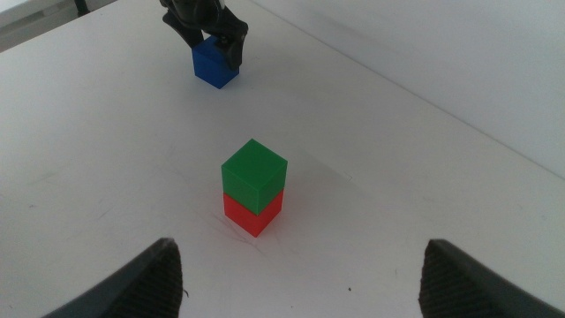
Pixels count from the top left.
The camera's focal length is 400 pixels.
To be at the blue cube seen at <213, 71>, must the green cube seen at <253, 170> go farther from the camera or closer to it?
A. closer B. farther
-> B. farther
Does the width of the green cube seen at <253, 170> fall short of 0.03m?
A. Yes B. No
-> B. No
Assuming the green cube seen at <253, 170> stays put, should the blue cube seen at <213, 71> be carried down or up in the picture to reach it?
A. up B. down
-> B. down
